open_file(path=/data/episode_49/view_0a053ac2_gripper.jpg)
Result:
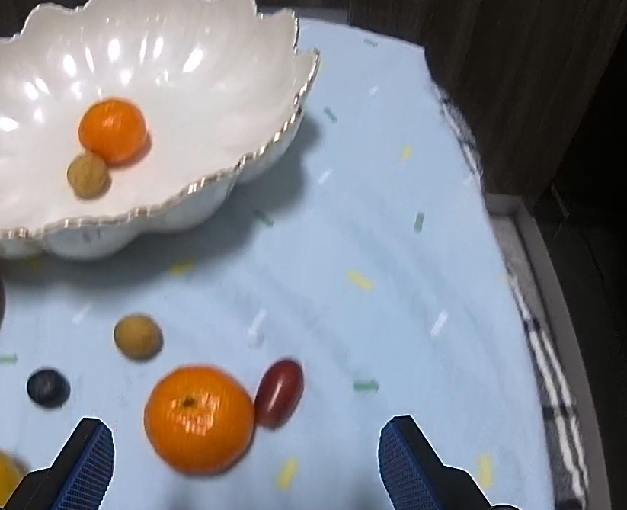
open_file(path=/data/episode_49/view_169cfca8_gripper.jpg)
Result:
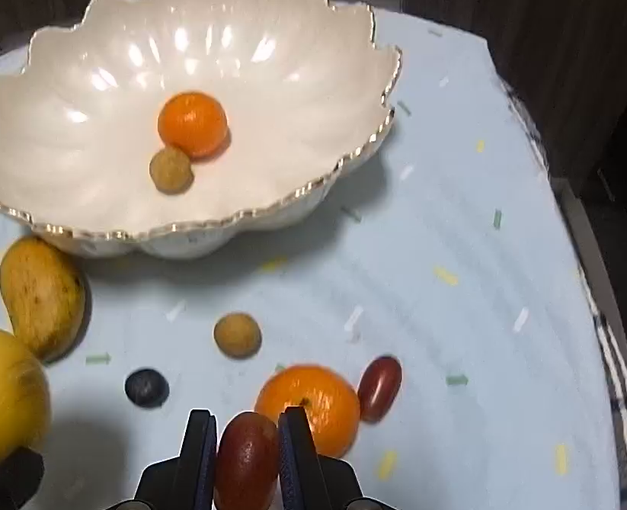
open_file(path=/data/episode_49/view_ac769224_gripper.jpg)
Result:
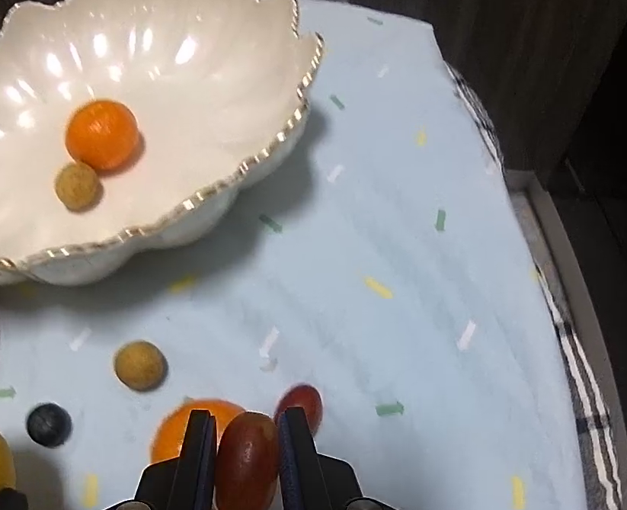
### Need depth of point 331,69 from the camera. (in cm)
Depth: 32.7 cm.

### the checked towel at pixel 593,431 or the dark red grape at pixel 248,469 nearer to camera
I'd say the dark red grape.

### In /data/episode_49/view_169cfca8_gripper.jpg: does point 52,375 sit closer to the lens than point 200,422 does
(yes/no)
no

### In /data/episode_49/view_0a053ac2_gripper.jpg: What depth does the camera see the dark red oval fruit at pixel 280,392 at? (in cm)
Somewhere near 19.9 cm.

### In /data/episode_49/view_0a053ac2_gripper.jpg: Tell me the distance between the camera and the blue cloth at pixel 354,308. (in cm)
It's roughly 24.1 cm from the lens.

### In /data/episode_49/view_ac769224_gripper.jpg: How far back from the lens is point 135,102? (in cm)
The camera is 30.2 cm from point 135,102.

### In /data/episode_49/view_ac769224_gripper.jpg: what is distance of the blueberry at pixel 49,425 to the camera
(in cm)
Estimated at 17.5 cm.

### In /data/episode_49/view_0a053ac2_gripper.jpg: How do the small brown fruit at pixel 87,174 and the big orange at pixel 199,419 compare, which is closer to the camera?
Should be the big orange.

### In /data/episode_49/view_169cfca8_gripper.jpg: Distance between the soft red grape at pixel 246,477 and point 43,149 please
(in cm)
About 28.8 cm.

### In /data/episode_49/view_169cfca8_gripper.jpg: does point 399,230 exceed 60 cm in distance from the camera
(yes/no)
no

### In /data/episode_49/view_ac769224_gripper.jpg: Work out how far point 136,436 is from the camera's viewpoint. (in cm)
Approximately 18.5 cm.

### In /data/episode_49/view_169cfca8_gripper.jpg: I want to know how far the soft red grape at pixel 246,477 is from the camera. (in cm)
Around 10.4 cm.

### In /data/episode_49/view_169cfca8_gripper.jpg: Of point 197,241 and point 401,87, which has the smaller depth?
Point 197,241.

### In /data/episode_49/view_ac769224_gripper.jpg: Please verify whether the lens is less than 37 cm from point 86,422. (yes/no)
yes

